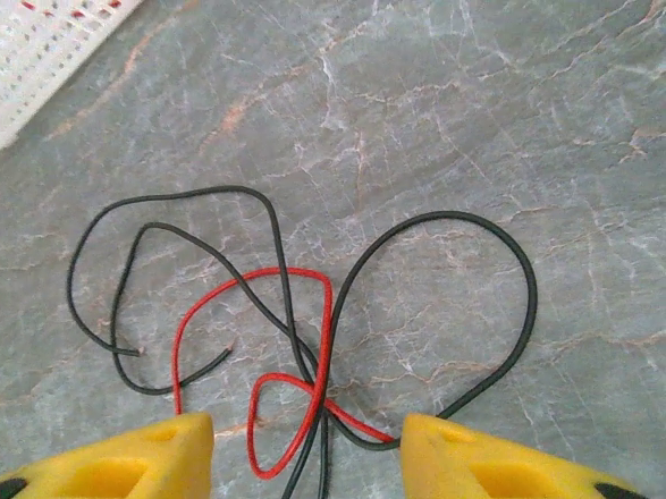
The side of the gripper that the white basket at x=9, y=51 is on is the left.
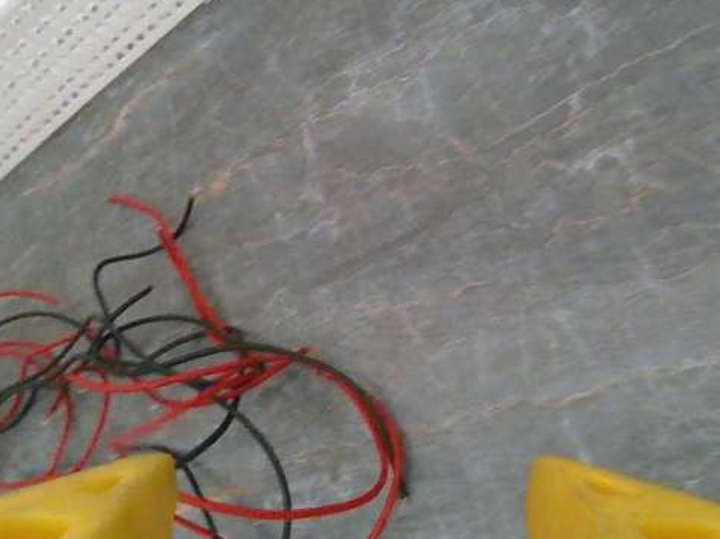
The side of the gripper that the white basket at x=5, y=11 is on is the left.
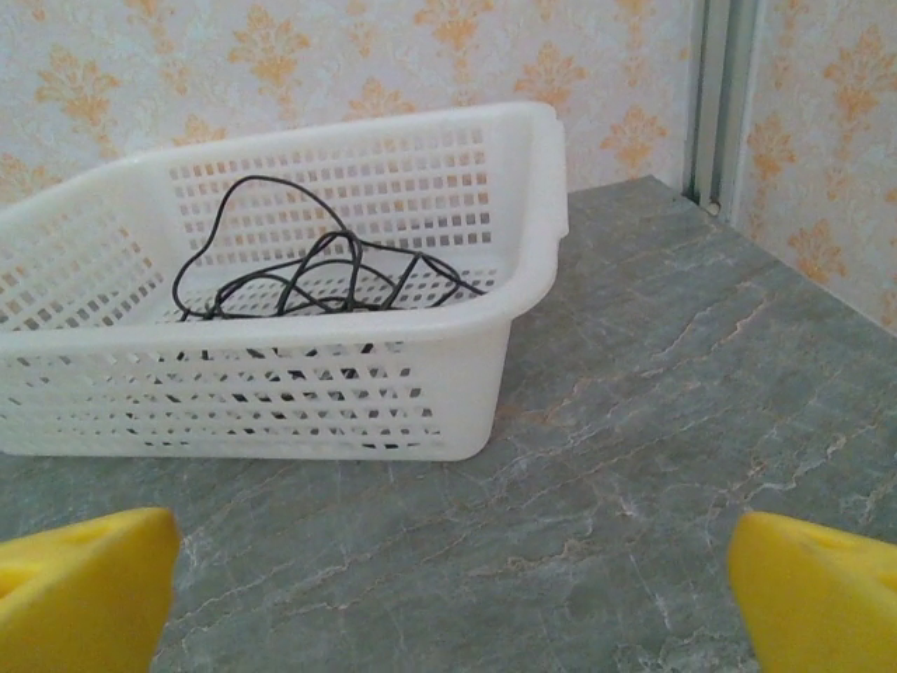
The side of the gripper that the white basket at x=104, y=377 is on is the left.
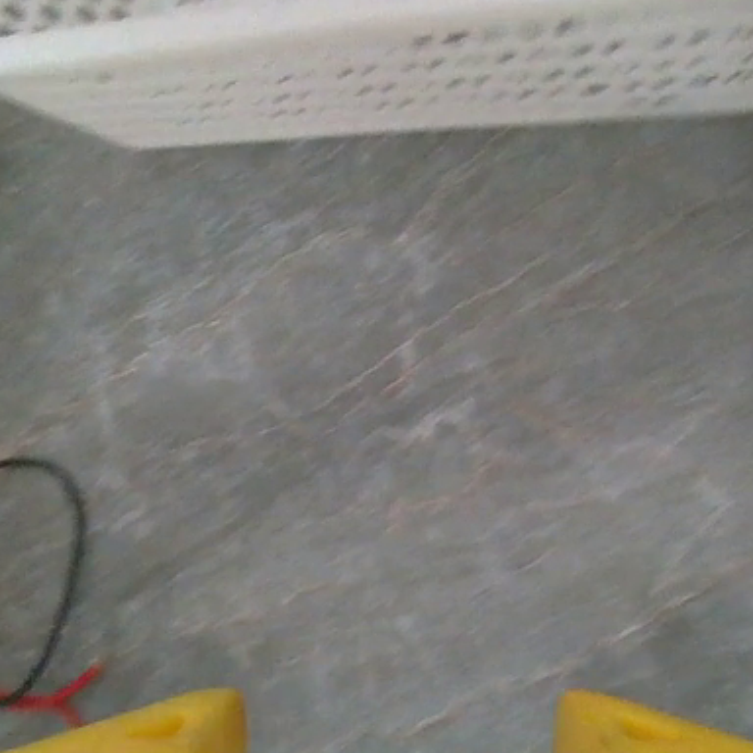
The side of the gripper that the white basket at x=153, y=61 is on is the left.
